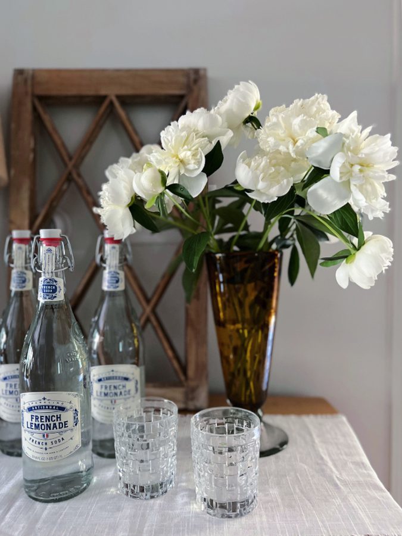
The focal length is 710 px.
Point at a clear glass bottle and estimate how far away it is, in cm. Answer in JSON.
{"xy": [55, 384], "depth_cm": 83.3}
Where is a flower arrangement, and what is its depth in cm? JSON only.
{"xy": [269, 181], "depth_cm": 78.0}
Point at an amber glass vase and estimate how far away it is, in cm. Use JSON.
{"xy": [248, 329], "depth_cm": 93.2}
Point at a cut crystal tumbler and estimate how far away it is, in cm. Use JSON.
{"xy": [226, 460], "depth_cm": 77.7}
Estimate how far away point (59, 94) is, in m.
1.104
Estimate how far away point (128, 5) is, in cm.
113.5
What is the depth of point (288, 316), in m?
1.158
